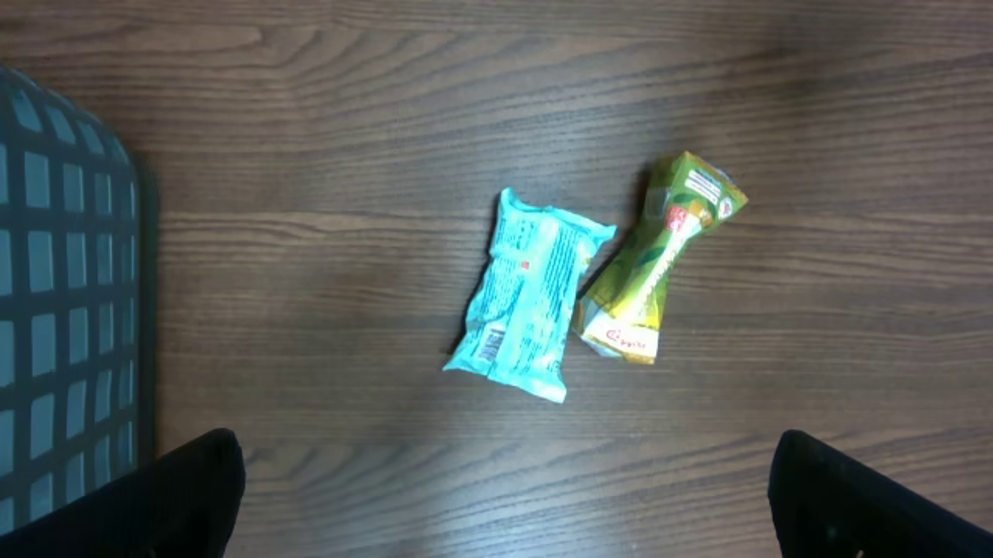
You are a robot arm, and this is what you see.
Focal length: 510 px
(1) How far does the arm still need to advance before the fingertips are even with the teal packet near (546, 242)? Answer in centimeters.
Solution: 23 cm.
(2) gripper axis vs the teal packet: inside 4 cm? Return a boolean.
Solution: False
(3) How far should the end effector advance along its axis to be level with the barcode near (491, 347)? Answer in centimeters.
Solution: 21 cm.
